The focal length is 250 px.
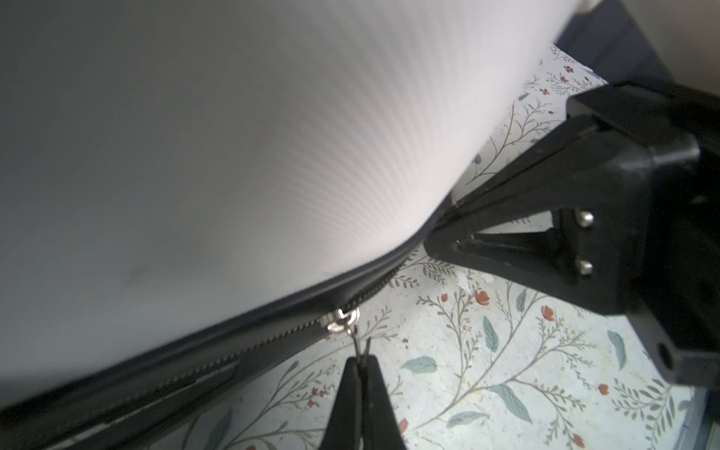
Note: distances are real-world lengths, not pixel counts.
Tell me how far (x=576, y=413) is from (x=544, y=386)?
2.5 centimetres

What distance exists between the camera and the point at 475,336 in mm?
191

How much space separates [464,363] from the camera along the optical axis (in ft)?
0.596

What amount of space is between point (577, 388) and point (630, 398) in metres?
0.043

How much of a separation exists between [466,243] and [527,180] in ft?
0.129

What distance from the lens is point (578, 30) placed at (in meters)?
0.448

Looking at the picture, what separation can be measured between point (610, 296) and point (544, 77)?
1.319 ft

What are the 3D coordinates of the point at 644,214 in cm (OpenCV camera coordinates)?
(9.1, -0.3, 8.0)

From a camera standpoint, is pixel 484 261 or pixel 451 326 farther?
pixel 451 326

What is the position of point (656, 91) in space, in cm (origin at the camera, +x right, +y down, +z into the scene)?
(11.3, -4.8, 9.6)

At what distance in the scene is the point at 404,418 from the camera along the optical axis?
0.161 meters

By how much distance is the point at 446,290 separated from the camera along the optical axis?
20.4cm

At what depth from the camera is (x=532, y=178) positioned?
9.8 centimetres

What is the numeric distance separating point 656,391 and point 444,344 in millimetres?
170

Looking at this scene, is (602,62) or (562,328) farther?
(602,62)

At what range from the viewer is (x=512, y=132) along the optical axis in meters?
0.306

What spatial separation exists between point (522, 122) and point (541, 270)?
0.278 m

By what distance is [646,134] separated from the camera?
7.8cm

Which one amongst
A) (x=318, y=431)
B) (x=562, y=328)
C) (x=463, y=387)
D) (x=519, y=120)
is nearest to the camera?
(x=318, y=431)

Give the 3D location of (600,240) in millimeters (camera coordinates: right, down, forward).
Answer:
(85, 5, 89)

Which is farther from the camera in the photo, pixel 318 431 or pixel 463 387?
pixel 463 387

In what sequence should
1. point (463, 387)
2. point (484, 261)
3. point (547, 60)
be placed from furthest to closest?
point (547, 60), point (463, 387), point (484, 261)

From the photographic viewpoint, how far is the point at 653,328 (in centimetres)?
8.4
